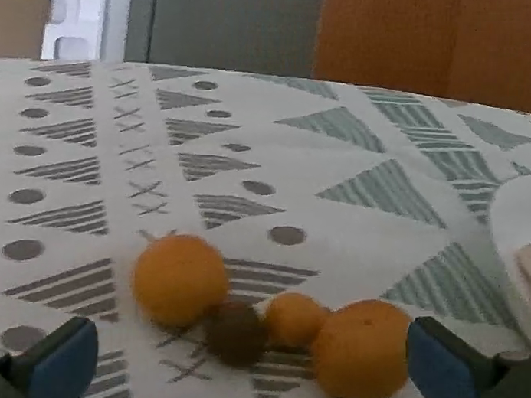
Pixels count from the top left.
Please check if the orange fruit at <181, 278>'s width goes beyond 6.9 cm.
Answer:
nope
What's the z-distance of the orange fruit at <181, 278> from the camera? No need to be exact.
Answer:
0.21 m
